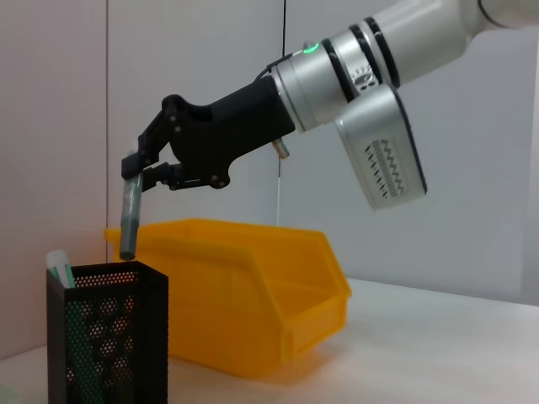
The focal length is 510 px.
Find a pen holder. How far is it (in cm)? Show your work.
Position in the image: (105, 337)
Opposite edges: (46, 327), (168, 327)
Size in the image = 168 − 46 = 122 px
Actual size ≈ 8.8 cm
Depth = focal length × actual size / size in the image = 510 × 8.8 / 122 = 36.8 cm
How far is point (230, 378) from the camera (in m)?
0.45
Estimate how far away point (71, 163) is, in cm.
53.0
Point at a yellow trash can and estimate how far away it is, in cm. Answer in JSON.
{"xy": [253, 287], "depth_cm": 42.4}
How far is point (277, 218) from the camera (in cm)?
92.0
